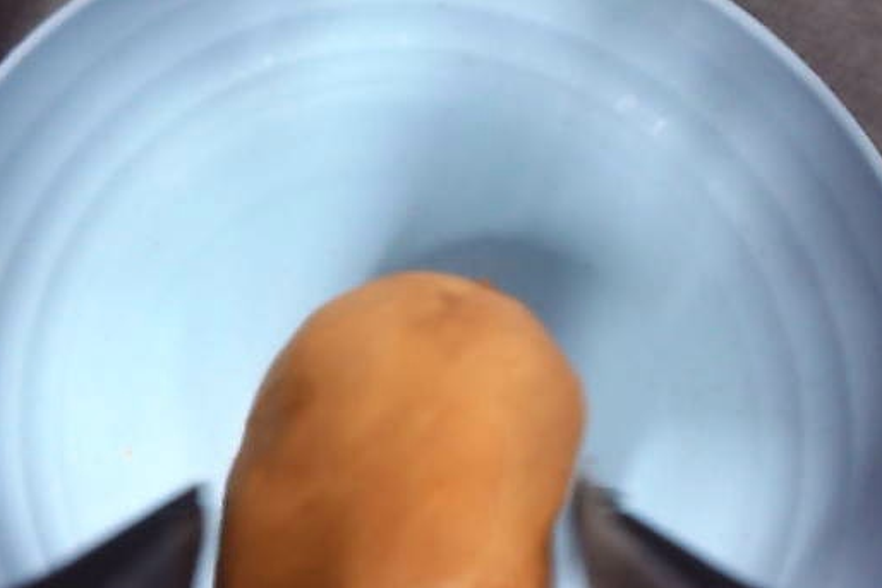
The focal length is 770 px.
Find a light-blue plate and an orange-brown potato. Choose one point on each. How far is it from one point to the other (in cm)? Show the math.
Light-blue plate: at (251, 127), depth ≈ 15.4 cm
Orange-brown potato: at (400, 475), depth ≈ 10.0 cm
Offset in the image plane ≈ 6.7 cm
Depth offset = 15.4 - 10.0 = 5.4 cm
Total distance = √(offset in the image plane² + depth offset²) = √(6.7² + 5.4²) = 8.6 cm
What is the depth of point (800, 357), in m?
0.146
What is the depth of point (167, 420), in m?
0.167
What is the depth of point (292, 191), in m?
0.157
